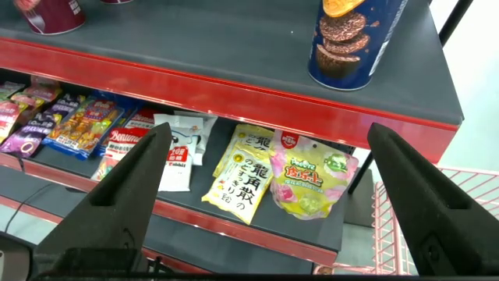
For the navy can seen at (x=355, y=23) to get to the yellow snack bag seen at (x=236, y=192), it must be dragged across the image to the left.
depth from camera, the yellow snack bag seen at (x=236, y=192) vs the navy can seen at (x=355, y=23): farther
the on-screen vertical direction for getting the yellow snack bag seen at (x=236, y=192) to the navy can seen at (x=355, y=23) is up
